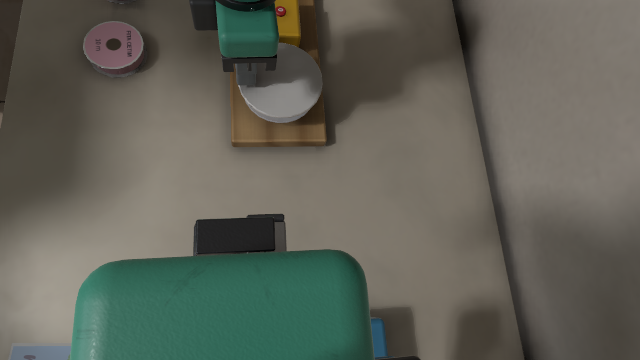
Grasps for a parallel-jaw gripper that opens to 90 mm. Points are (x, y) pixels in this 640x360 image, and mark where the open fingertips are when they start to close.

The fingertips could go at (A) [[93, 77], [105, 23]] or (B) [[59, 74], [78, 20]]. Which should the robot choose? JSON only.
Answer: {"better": "A", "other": "misses"}

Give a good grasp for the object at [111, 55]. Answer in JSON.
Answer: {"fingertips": [[81, 64], [151, 40]]}

